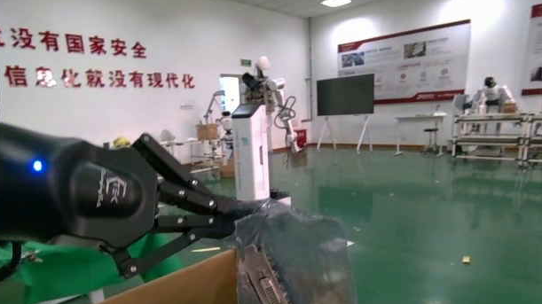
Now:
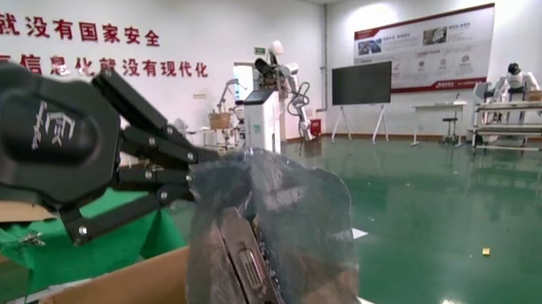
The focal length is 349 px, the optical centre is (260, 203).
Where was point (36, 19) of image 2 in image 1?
[22, 30]
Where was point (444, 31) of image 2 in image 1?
[424, 45]
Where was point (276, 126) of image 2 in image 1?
[263, 139]
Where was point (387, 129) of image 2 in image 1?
[371, 139]
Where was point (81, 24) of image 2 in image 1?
[67, 36]
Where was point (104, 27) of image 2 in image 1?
[90, 38]
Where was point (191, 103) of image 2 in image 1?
[177, 114]
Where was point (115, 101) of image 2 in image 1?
[151, 159]
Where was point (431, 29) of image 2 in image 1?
[411, 43]
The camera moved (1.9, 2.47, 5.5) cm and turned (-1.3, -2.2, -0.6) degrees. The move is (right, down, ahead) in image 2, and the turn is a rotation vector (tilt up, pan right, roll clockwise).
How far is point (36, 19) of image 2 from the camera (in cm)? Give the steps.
Match in image 1: (22, 30)
Lens distortion: small
Without the rotation = (22, 30) rotated by (1.3, 2.2, 0.6) degrees = (40, 22)
Shift in x = 40 - 36 = 4 px, too small to triangulate
Estimated depth ≈ 449.0 cm
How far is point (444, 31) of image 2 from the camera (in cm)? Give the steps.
Match in image 1: (424, 45)
Lens distortion: small
Without the rotation = (424, 45) rotated by (1.3, 2.2, 0.6) degrees = (444, 34)
Shift in y = 34 - 31 = 3 px, too small to triangulate
Estimated depth ≈ 574.6 cm
